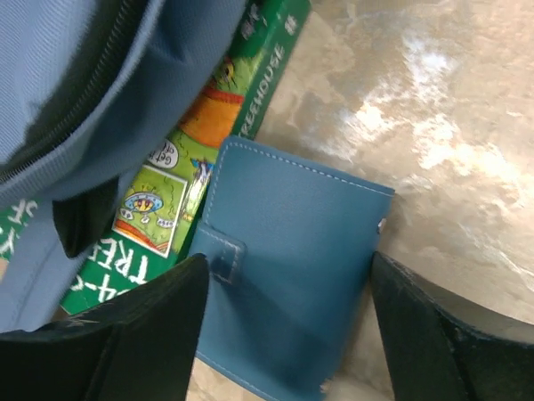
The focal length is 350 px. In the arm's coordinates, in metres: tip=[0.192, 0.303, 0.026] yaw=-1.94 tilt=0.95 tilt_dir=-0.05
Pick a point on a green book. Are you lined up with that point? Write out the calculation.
Green book: pixel (165, 224)
Going straight down, the gripper lands at: (288, 261)
Error right in the picture ~ -0.061 m
Error up in the picture ~ 0.015 m
Picture right, in the arm's axes = (cos(yaw), sin(yaw)) = (cos(-1.94), sin(-1.94)) = (-0.361, -0.933)
Picture up, in the arm's axes = (-sin(yaw), cos(yaw)) = (0.933, -0.361)
Move = error right * picture right + error up * picture up = -0.061 * (-0.361, -0.933) + 0.015 * (0.933, -0.361) = (0.036, 0.051) m
New position = tip + move = (0.192, 0.303) + (0.036, 0.051) = (0.228, 0.354) m
Length of the move = sqrt(0.036**2 + 0.051**2) = 0.062 m
Lined up (within 0.02 m)? 0.062 >= 0.02, so no
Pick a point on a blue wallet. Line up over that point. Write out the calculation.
Blue wallet: pixel (294, 268)
Going straight down, the gripper lands at: (288, 261)
Error right in the picture ~ 0.008 m
Error up in the picture ~ -0.001 m
Picture right, in the arm's axes = (cos(yaw), sin(yaw)) = (cos(-1.94), sin(-1.94)) = (-0.361, -0.933)
Picture up, in the arm's axes = (-sin(yaw), cos(yaw)) = (0.933, -0.361)
Move = error right * picture right + error up * picture up = 0.008 * (-0.361, -0.933) + (-0.001) * (0.933, -0.361) = (-0.004, -0.007) m
New position = tip + move = (0.192, 0.303) + (-0.004, -0.007) = (0.188, 0.296) m
Length of the move = sqrt((-0.004)**2 + (-0.007)**2) = 0.008 m
Already lined up (within 0.02 m)? 0.008 < 0.02, so yes
